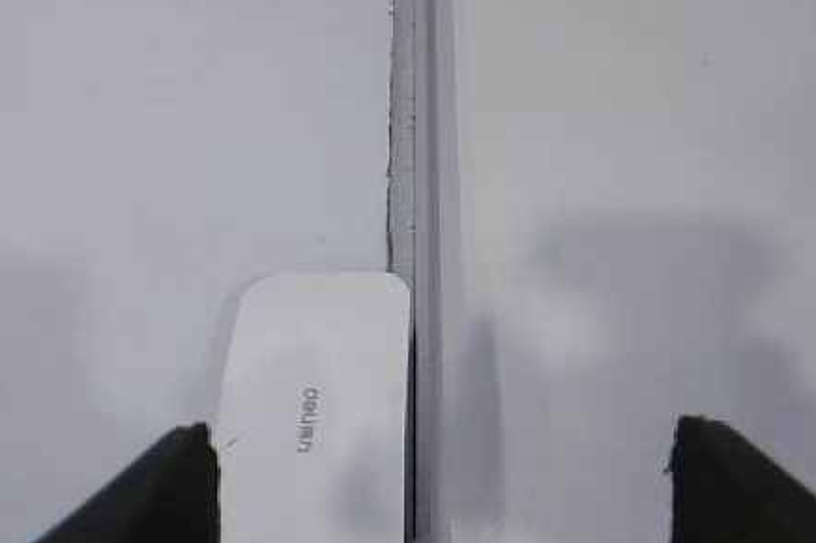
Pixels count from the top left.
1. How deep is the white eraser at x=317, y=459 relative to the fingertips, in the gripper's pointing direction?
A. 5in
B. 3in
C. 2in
A
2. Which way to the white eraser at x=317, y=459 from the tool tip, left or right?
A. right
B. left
B
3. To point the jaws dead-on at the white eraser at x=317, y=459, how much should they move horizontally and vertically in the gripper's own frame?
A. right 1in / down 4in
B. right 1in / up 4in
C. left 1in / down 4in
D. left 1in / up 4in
C
